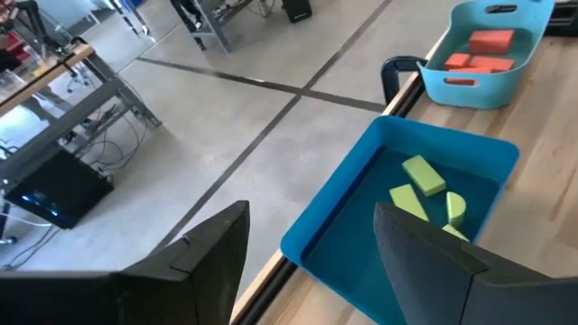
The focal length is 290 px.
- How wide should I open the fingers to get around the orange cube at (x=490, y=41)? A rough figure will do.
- 0.04 meters
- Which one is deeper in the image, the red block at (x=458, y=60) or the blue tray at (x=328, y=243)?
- The red block
